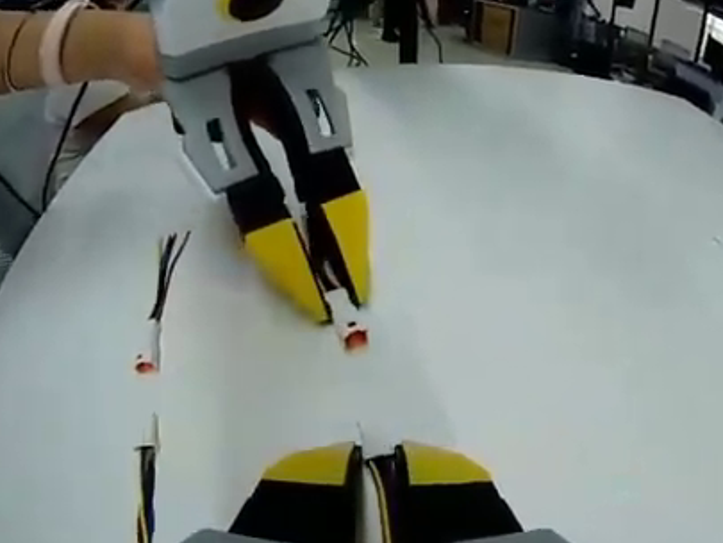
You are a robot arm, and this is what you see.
**Question:** Locate a small plug and estimate the distance from the camera (centimeters).
**Answer:** (375, 447), 12.3 cm

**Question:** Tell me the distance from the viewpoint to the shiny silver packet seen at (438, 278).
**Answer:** No shiny silver packet in view, so I can't say.

